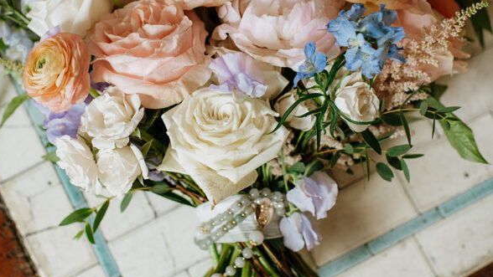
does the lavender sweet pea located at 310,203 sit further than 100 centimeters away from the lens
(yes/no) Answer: No.
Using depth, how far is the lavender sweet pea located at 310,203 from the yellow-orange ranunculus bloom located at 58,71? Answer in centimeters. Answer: 22.4 centimeters.
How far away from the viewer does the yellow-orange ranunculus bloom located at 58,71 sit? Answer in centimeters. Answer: 51.9 centimeters.
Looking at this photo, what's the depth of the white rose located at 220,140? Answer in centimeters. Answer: 53.2 centimeters.
